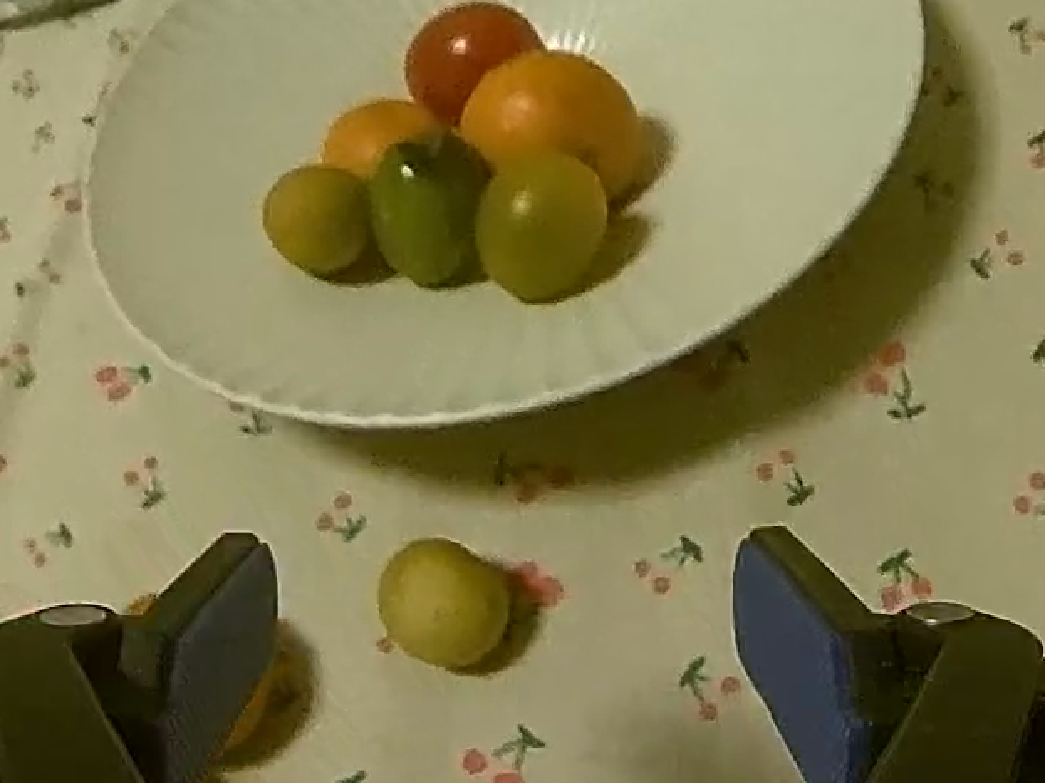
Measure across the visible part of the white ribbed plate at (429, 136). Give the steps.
True size ~ 21.0 cm
Edges: (85, 213), (922, 27)
Size in the image = sqrt((922 - 85)**2 + (213 - 27)**2) = 857 px
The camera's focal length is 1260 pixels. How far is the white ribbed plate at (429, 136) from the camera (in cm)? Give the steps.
Depth = focal length * true size / size in the image = 1260 * 21.0 / 857 = 30.9 cm
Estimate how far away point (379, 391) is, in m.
0.258
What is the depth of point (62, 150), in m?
0.386
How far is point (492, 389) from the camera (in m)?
0.247
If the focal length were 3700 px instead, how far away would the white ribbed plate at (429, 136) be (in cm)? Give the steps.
Depth = focal length * true size / size in the image = 3700 * 21.0 / 857 = 90.7 cm
